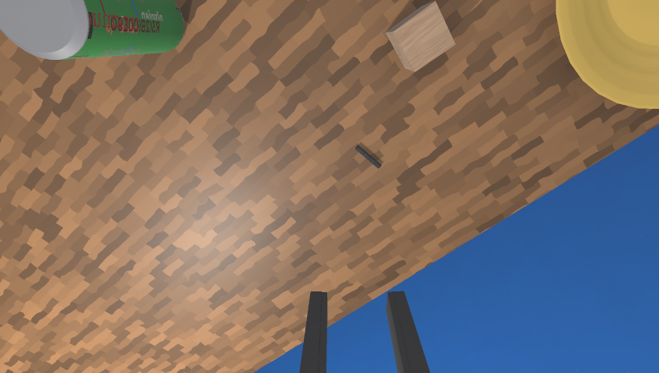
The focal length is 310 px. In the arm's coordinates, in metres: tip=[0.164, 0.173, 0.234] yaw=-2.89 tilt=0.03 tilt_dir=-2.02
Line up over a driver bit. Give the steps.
Driver bit: at (367, 156)
Spot straight below the gripper: (339, 152)
Gap right in the image ≈ 0.030 m
Gap up in the image ≈ -0.004 m
Image right, in the arm's axes = (cos(yaw), sin(yaw)) = (cos(-2.89), sin(-2.89)) = (-0.969, -0.249)
Image up, in the arm's axes = (-sin(yaw), cos(yaw)) = (0.249, -0.969)
Move = gap right * image right + gap up * image up = 0.030 * (-0.969, -0.249) + (-0.004) * (0.249, -0.969) = (-0.030, -0.004) m
Target = tip + move = (0.164, 0.173) + (-0.030, -0.004) = (0.134, 0.169) m
Distance to move = sqrt((-0.030)^2 + (-0.004)^2) = 0.030 m
Already lined up (within 0.02 m)? 0.030 >= 0.02, so no
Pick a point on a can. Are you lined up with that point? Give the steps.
Can: at (92, 27)
Spot straight below the gripper: (339, 152)
Gap right in the image ≈ -0.146 m
Gap up in the image ≈ 0.120 m
Image right, in the arm's axes = (cos(yaw), sin(yaw)) = (cos(-2.89), sin(-2.89)) = (-0.969, -0.249)
Image up, in the arm's axes = (-sin(yaw), cos(yaw)) = (0.249, -0.969)
Move = gap right * image right + gap up * image up = -0.146 * (-0.969, -0.249) + 0.120 * (0.249, -0.969) = (0.171, -0.080) m
Target = tip + move = (0.164, 0.173) + (0.171, -0.080) = (0.335, 0.093) m
Distance to move = sqrt(0.171^2 + (-0.080)^2) = 0.189 m
Lined up (within 0.02 m)? 0.189 >= 0.02, so no
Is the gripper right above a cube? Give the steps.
Cube: at (420, 36)
Spot straight below the gripper: (339, 152)
Gap right in the image ≈ 0.066 m
Gap up in the image ≈ 0.114 m
Image right, in the arm's axes = (cos(yaw), sin(yaw)) = (cos(-2.89), sin(-2.89)) = (-0.969, -0.249)
Image up, in the arm's axes = (-sin(yaw), cos(yaw)) = (0.249, -0.969)
Move = gap right * image right + gap up * image up = 0.066 * (-0.969, -0.249) + 0.114 * (0.249, -0.969) = (-0.036, -0.127) m
Target = tip + move = (0.164, 0.173) + (-0.036, -0.127) = (0.128, 0.046) m
Distance to move = sqrt((-0.036)^2 + (-0.127)^2) = 0.132 m
Lined up (within 0.02 m)? 0.132 >= 0.02, so no
